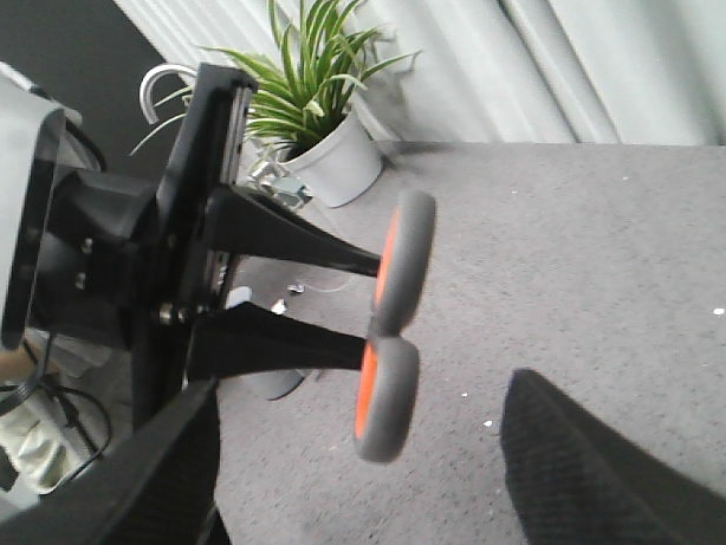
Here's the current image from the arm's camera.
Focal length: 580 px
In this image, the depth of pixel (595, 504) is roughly 7.6 cm.
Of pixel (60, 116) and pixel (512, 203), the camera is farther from pixel (512, 203).
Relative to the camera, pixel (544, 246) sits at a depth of 64.9 cm.
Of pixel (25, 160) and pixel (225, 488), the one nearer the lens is pixel (25, 160).
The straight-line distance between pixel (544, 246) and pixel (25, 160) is 56.7 cm.
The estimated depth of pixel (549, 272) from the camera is 61.2 cm.
